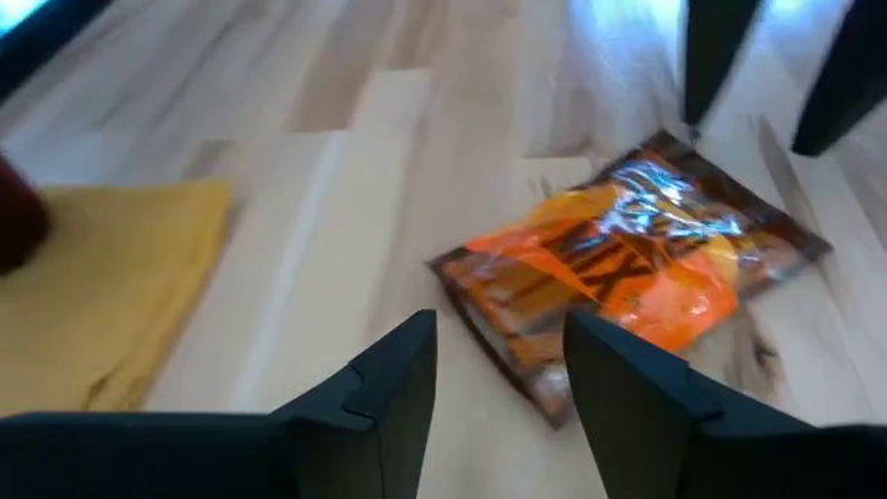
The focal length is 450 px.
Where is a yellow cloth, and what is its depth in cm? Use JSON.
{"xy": [100, 298], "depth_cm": 18.8}
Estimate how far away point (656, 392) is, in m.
0.064
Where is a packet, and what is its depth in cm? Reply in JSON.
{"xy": [654, 244], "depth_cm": 15.6}
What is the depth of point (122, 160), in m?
0.257
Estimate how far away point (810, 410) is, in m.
0.132
